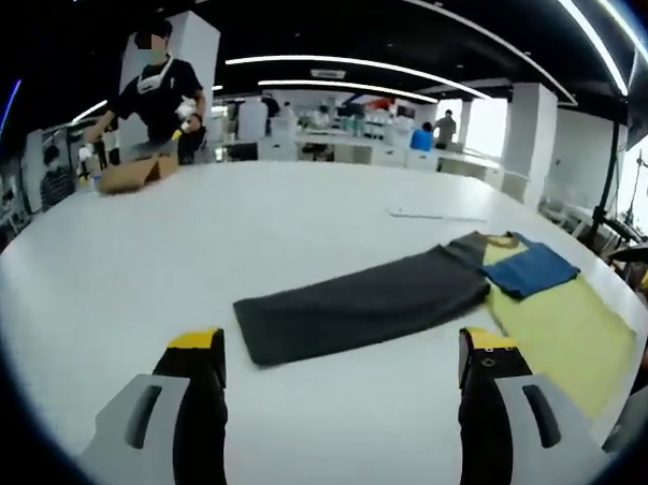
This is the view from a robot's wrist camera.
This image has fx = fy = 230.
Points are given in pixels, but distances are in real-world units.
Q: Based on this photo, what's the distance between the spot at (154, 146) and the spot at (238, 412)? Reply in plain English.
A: In the real scene, the spot at (154, 146) and the spot at (238, 412) are separated by 1.25 m, point to point.
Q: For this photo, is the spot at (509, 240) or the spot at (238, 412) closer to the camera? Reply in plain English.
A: Of the two, the spot at (509, 240) and the spot at (238, 412), the one nearest the camera is the spot at (238, 412).
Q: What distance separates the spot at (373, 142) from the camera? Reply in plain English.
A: The depth of the spot at (373, 142) is 2.40 m.
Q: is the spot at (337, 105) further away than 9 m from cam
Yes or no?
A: No.
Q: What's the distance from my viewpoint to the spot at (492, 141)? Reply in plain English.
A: The depth at the spot at (492, 141) is 3.75 m.
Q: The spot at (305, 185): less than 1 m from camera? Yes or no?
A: Yes.
